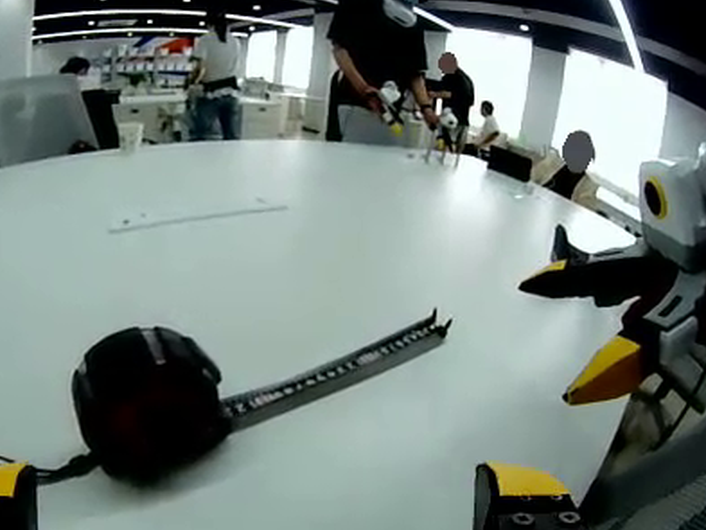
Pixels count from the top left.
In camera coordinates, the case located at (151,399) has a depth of 159 mm.
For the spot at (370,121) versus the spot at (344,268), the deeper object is the spot at (370,121).
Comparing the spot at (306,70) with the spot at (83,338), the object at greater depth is the spot at (306,70).
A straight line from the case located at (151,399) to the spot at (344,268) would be 342 mm long.
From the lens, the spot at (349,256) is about 521 mm away.
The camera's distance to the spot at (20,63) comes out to 3003 mm.
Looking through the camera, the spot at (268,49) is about 5844 mm away.
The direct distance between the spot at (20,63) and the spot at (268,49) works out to 4107 mm.
